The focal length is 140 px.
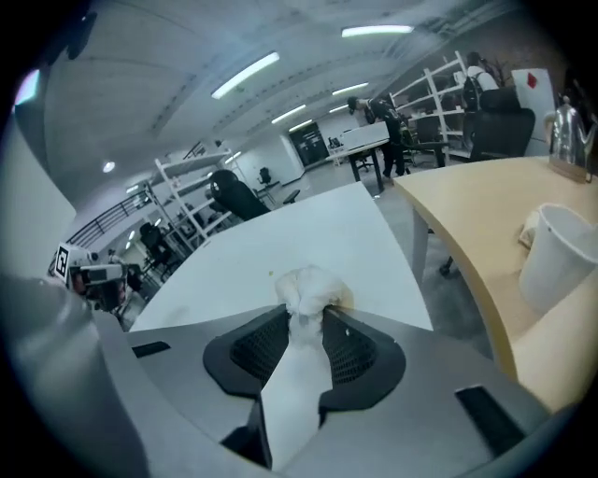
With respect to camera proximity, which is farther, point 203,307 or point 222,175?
point 222,175

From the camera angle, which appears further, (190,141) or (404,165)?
(190,141)

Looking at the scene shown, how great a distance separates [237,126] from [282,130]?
6.015 ft

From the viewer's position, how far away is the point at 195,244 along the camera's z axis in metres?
2.246

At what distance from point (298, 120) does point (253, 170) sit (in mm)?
2639

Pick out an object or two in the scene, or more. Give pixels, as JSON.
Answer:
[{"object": "crumpled white tissue", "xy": [308, 286]}]

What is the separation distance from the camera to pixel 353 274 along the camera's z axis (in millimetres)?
158

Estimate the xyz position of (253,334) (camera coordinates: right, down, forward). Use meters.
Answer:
(-0.026, 0.049, 0.061)

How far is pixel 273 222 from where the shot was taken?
1.397 feet

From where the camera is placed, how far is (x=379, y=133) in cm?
147.1

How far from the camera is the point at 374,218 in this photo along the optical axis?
0.747ft

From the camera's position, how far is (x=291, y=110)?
3.873 m

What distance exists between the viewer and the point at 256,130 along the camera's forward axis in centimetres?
426.5

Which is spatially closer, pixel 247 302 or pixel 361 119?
pixel 247 302

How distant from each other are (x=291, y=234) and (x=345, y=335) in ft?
0.830

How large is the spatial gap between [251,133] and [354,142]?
4.508 m

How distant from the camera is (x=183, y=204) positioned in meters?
1.686

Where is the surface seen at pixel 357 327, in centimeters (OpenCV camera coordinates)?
(2.7, 4.7, 6.5)
